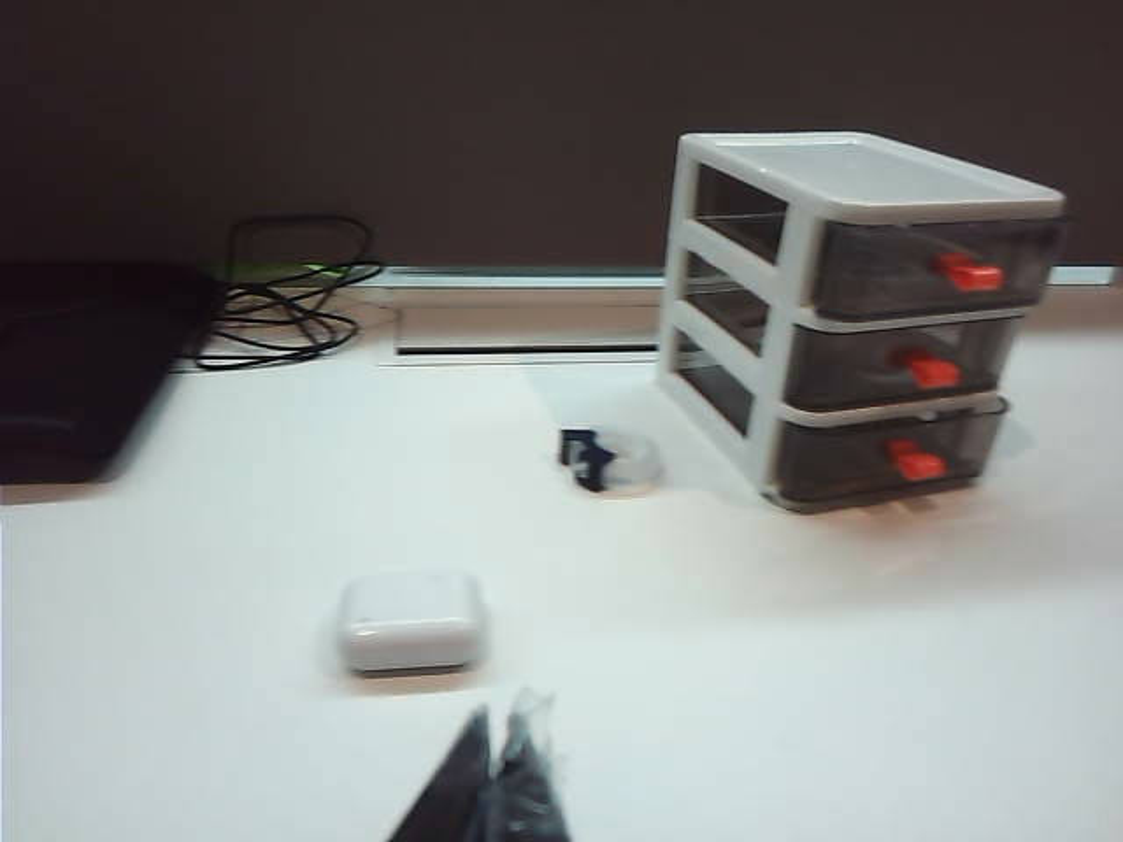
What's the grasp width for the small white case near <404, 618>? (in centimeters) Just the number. 3.8
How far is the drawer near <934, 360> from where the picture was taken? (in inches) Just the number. 15.5
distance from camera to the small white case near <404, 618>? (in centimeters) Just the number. 30.3
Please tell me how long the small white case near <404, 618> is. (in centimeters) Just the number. 5.5
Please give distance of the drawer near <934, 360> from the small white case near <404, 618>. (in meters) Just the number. 0.279
